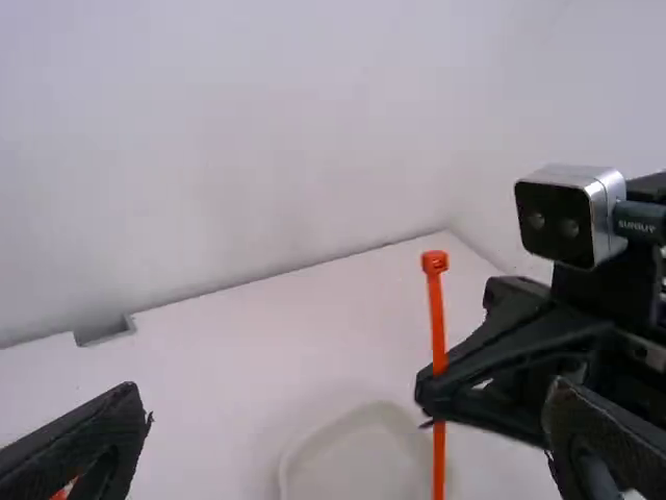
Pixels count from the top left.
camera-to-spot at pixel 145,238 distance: 48.8 centimetres
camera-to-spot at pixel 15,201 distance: 37.3 centimetres
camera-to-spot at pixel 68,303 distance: 47.0 centimetres
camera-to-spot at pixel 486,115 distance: 84.6 centimetres
